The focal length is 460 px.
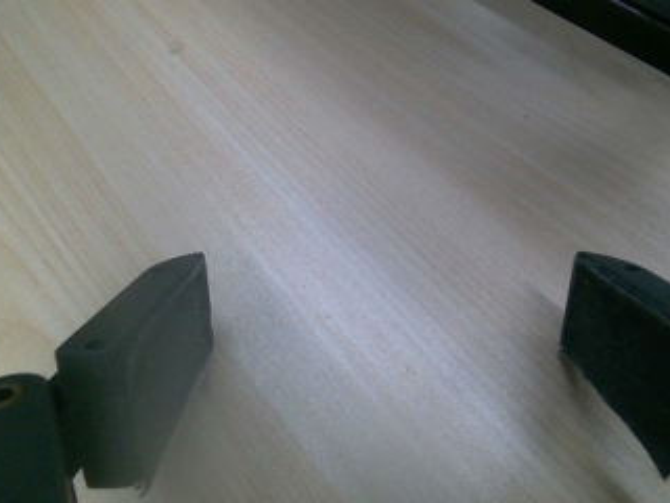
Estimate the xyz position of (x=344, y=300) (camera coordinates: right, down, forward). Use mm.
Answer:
(2, 12, 108)

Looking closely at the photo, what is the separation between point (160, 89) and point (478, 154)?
0.330 feet

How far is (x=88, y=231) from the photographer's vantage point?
0.120m

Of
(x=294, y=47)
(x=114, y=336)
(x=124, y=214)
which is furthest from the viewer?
(x=294, y=47)

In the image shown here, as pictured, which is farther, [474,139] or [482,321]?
[474,139]

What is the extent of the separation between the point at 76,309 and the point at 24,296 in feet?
0.047

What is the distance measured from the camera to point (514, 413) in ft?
0.310

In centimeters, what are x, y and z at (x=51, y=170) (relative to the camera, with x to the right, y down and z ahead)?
(-8.1, -2.3, 13.1)

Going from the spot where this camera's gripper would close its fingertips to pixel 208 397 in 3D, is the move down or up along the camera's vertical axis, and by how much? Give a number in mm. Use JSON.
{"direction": "down", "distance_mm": 25}

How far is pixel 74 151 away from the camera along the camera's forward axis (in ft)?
0.439

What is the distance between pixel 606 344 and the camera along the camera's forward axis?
0.250ft

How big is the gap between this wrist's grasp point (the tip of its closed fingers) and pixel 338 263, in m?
0.012

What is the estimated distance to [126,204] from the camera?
0.124 m

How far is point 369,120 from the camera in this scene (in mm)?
135

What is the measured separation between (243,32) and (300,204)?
7.5 centimetres

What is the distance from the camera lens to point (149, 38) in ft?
0.517

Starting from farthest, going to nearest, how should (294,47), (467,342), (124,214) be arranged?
(294,47) > (124,214) > (467,342)

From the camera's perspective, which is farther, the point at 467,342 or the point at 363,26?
the point at 363,26

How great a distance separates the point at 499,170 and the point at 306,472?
9.0 centimetres

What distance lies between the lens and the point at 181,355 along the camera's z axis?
0.076 meters

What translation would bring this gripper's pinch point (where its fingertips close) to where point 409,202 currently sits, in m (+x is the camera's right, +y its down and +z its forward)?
(0.008, -0.020, 0.009)

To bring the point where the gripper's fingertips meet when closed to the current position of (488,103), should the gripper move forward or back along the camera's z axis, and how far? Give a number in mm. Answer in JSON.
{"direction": "forward", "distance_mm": 25}

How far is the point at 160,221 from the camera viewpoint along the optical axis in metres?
0.121

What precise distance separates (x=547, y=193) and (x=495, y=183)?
0.046 ft

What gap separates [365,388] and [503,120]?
3.48 inches

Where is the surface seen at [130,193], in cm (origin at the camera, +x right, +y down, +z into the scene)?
(-5.6, -1.6, 12.6)

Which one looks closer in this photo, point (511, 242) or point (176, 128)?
point (511, 242)
